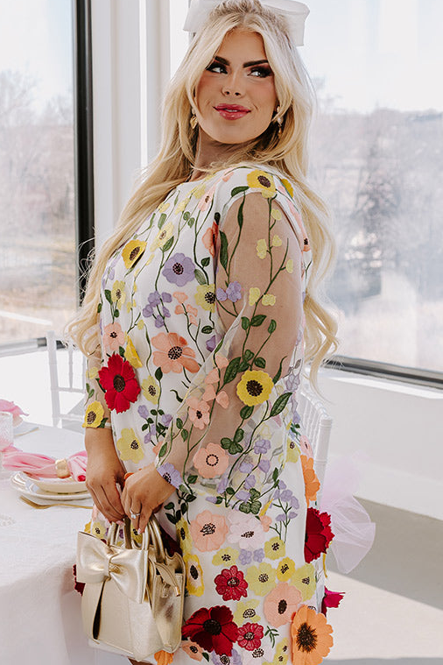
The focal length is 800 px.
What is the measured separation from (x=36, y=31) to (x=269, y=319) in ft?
11.3

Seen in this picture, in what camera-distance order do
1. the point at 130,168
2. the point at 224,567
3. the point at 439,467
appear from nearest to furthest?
the point at 224,567 < the point at 439,467 < the point at 130,168

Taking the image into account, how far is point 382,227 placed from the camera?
3753 millimetres

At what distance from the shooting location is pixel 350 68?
12.3 ft

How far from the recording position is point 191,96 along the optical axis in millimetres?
1256

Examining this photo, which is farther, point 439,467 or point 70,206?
point 70,206

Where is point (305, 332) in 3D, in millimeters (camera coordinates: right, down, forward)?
(144, 0, 1367)

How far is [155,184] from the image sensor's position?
4.63 feet

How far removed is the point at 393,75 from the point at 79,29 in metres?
1.69

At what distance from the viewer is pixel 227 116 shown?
1247 mm

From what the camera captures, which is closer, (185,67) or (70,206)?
(185,67)

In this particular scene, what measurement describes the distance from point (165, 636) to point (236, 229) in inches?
23.0

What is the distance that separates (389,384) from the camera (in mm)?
3670

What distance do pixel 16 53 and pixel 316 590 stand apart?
345cm

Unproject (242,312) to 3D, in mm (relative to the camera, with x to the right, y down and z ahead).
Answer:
(30, -28, 1102)

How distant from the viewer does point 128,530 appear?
1214mm

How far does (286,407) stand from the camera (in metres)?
1.21

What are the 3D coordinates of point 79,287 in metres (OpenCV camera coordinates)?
(-0.76, -0.24, 4.25)

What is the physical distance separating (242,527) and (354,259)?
113 inches

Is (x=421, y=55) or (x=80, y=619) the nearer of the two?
(x=80, y=619)

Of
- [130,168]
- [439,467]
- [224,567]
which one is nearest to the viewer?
[224,567]

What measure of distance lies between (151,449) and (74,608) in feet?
0.98

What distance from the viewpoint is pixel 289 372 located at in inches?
46.2
